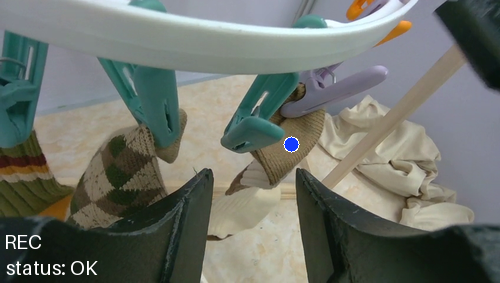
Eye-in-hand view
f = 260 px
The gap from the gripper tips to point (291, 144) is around 2.9 cm.
